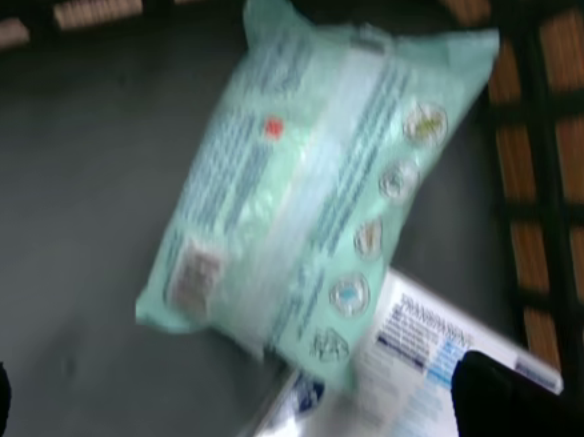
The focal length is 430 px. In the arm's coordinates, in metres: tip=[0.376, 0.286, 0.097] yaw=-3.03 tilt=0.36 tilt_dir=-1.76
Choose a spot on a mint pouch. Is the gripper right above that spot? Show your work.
Mint pouch: at (348, 97)
Going straight down, the gripper lands at: (213, 309)
Gap right in the picture ≈ 0.041 m
Gap up in the picture ≈ 0.068 m
Picture right, in the arm's axes = (cos(yaw), sin(yaw)) = (cos(-3.03), sin(-3.03)) = (-0.994, -0.111)
Picture up, in the arm's axes = (-sin(yaw), cos(yaw)) = (0.111, -0.994)
Move = gap right × picture right + gap up × picture up = 0.041 × (-0.994, -0.111) + 0.068 × (0.111, -0.994) = (-0.033, -0.072) m
Goal = tip + move = (0.376, 0.286) + (-0.033, -0.072) = (0.343, 0.214) m
Length of the move = √((-0.033)² + (-0.072)²) = 0.079 m
Lined up (within 0.02 m)? 0.079 ≥ 0.02, so no
